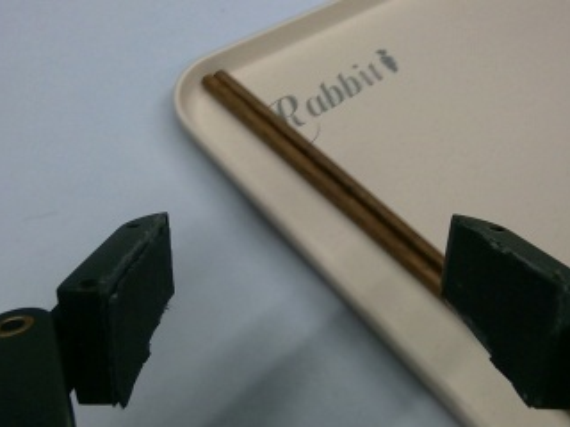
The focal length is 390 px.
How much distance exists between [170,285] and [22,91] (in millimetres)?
165

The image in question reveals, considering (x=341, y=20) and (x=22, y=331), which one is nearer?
(x=22, y=331)

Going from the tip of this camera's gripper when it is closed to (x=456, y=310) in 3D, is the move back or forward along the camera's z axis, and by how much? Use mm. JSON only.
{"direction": "back", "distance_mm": 19}

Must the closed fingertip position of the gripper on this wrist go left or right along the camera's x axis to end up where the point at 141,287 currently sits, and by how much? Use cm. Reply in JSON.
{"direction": "left", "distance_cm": 3.5}

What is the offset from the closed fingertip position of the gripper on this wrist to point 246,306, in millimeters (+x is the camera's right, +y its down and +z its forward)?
(-21, 28, 31)

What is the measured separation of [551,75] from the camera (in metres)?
0.24

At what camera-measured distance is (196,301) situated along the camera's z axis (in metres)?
0.14

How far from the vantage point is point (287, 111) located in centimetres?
19.8

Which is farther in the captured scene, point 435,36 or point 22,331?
point 435,36

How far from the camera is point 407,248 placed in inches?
6.33

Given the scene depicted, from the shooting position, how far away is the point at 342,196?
6.75 inches

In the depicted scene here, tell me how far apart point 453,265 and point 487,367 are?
0.07 meters

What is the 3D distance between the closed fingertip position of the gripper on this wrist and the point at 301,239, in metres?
0.04

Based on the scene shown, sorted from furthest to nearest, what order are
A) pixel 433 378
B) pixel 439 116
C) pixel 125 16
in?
pixel 125 16, pixel 439 116, pixel 433 378

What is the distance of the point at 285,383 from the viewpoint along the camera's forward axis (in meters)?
0.13

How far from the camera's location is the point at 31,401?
0.05m

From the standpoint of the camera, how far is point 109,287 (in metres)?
0.07

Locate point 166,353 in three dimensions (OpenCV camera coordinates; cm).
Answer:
(-4.2, 4.9, 13.4)

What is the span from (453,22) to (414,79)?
2.84 inches

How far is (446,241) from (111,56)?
0.649ft

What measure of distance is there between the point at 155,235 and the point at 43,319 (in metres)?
0.03

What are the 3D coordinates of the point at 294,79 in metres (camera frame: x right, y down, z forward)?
(0.005, -0.074, 0.212)

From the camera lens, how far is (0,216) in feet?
0.51

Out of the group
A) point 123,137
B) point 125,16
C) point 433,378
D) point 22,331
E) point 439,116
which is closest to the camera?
point 22,331

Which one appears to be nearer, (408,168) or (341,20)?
(408,168)

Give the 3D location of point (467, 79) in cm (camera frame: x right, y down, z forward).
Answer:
(10.6, -7.8, 22.7)

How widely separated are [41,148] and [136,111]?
0.05 meters
